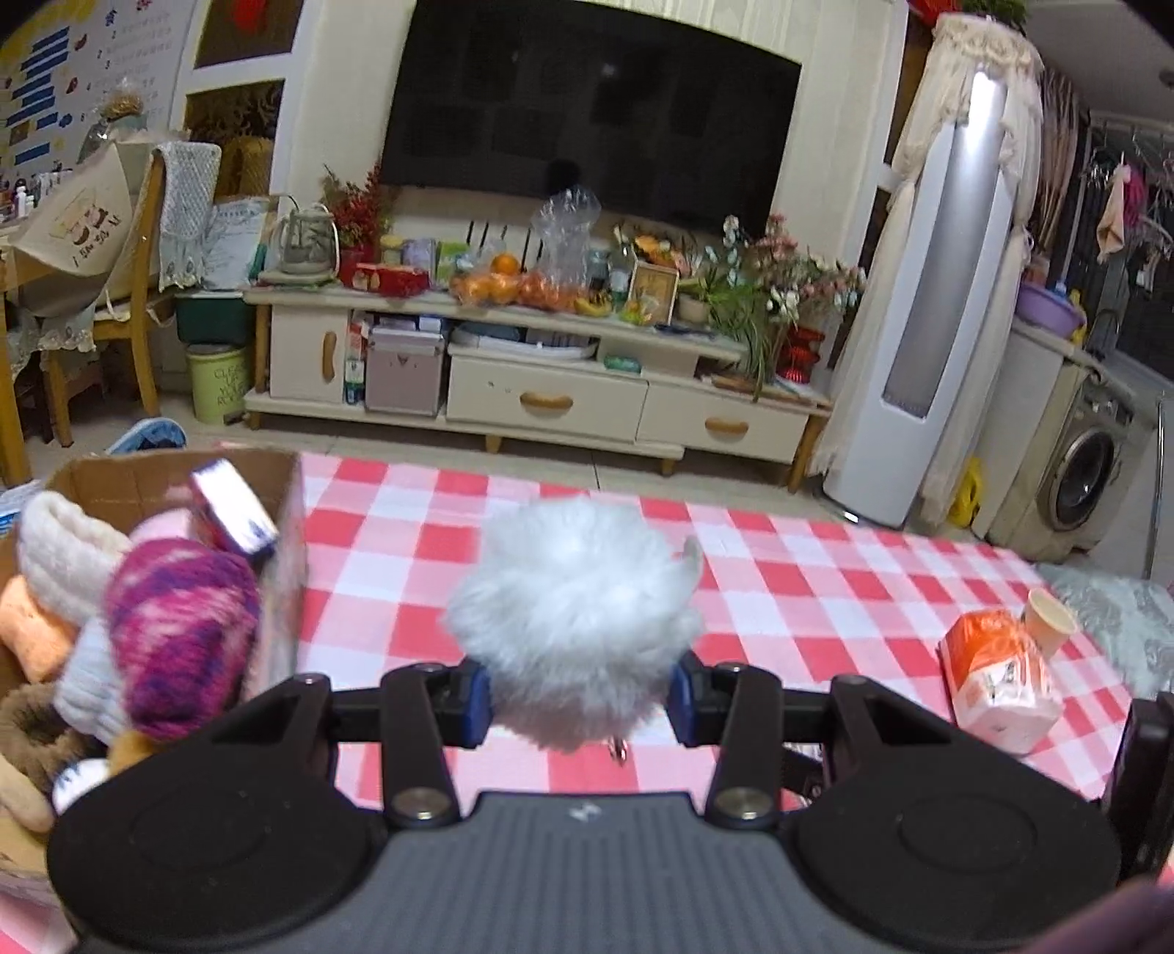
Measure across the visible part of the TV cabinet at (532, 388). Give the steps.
Actual size ~ 33.1 cm
Edge pixels: (526, 440), (541, 312)
Size in pixels = sqrt((541 - 526)**2 + (440 - 312)**2) = 129 px
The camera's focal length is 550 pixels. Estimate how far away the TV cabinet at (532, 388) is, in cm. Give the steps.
Distance = focal length * actual size / size in pixels = 550 * 33.1 / 129 = 141.1 cm
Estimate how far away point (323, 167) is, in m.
1.206
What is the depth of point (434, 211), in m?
1.327
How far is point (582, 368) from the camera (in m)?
1.335
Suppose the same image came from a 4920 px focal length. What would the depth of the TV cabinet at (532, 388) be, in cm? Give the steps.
Distance = focal length * actual size / size in pixels = 4920 * 33.1 / 129 = 1262.4 cm
